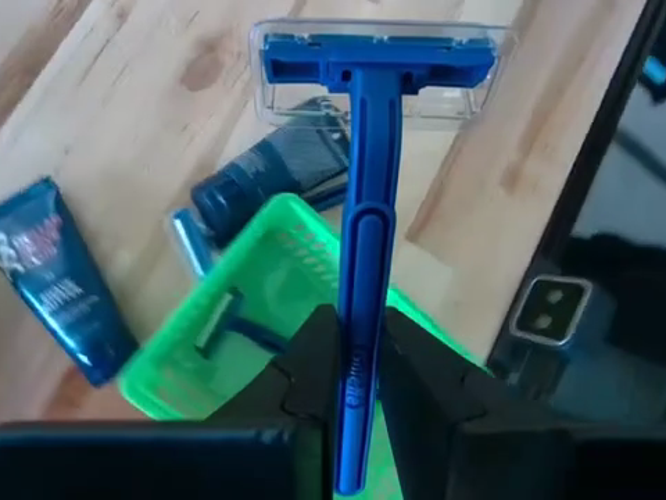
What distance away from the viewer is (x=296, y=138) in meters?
0.26

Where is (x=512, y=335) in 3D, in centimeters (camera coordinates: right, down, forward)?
(12.3, 5.9, 31.3)

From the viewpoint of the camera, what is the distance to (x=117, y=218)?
235mm

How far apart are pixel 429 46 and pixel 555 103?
30.9cm

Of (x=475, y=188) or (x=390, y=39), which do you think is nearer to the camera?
(x=390, y=39)

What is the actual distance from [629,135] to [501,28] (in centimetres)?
15.0

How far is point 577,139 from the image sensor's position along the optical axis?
1.147 ft

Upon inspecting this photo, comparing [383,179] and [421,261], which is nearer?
[383,179]

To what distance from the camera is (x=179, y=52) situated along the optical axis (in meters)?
0.25

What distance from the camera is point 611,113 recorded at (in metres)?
0.36

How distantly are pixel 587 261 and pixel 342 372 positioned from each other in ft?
1.06

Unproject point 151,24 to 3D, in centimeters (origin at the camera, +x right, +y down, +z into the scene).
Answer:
(-10.0, -12.5, 24.3)

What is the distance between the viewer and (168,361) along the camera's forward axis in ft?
0.73

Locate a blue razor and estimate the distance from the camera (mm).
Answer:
(354, 209), 85 mm

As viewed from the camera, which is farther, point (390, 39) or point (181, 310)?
point (181, 310)

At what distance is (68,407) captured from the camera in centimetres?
22.5

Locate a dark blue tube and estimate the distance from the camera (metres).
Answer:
(53, 278), 0.207 metres

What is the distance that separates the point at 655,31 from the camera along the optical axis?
0.38 meters

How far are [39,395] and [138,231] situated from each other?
97 mm
